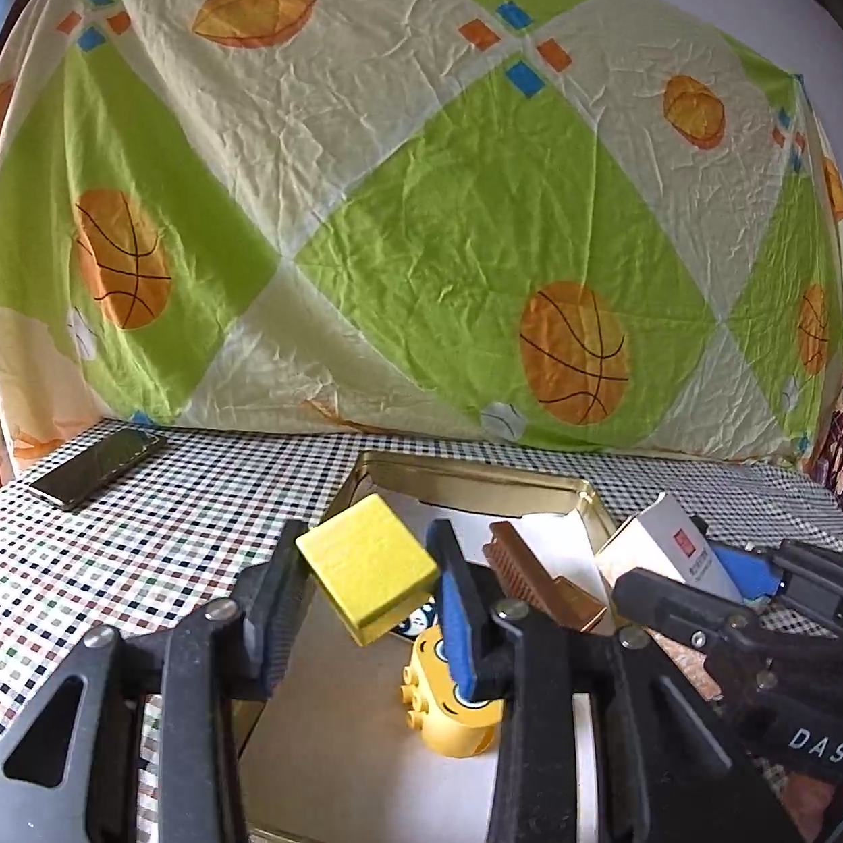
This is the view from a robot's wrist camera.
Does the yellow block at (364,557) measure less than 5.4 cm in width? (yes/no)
yes
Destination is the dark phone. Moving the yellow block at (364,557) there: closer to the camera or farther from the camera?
farther
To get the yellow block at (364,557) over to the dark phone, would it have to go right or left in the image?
left
